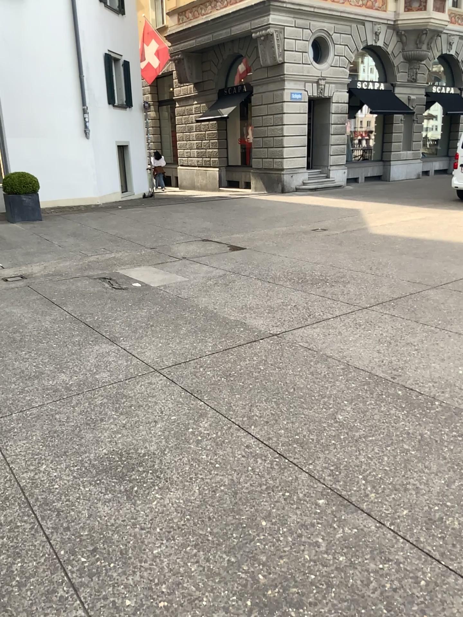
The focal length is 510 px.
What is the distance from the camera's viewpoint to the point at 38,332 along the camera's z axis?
4367 millimetres

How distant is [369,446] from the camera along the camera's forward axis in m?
2.60

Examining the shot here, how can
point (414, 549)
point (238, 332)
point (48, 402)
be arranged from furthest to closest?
point (238, 332) → point (48, 402) → point (414, 549)

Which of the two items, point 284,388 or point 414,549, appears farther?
point 284,388

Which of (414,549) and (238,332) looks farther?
(238,332)

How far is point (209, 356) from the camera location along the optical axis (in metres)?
3.78

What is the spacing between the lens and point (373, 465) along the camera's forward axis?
8.00 feet

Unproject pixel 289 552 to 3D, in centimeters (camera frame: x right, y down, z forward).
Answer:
(22, 95, 194)

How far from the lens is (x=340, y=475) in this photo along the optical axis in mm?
2383

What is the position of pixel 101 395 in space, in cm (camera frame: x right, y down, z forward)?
(-81, 59, 323)

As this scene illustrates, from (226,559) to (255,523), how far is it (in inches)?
8.8

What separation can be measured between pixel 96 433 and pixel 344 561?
148 cm

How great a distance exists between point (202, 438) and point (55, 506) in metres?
0.80

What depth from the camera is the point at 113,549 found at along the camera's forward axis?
1.98m

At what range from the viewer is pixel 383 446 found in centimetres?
259

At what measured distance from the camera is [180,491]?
2.30m

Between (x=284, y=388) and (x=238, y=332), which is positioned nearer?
(x=284, y=388)

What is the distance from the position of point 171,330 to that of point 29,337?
1180 millimetres

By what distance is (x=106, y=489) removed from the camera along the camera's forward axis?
7.64ft

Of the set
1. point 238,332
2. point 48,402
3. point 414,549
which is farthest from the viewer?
point 238,332

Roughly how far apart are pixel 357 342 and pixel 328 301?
1.03m

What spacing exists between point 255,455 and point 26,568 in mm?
1120

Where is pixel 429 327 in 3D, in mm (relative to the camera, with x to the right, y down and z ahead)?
(1622, 213, 4188)
